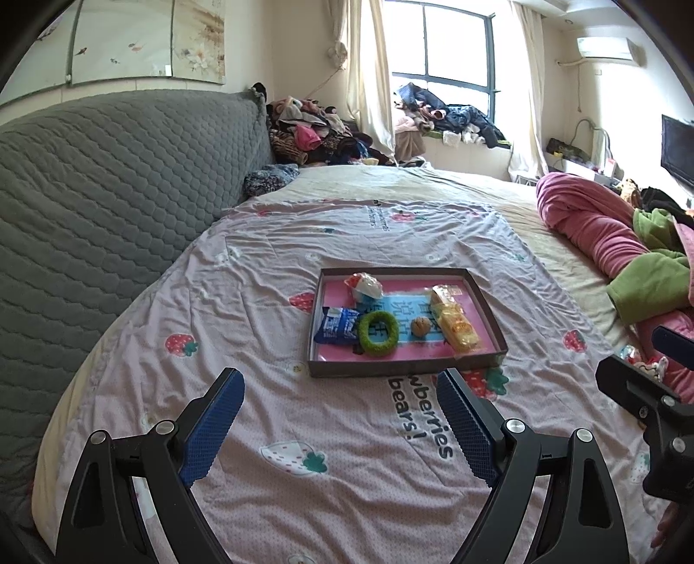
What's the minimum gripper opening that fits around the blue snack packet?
5.8 cm

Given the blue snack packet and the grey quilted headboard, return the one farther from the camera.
the grey quilted headboard

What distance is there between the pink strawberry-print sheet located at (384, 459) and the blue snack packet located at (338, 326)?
21.6 cm

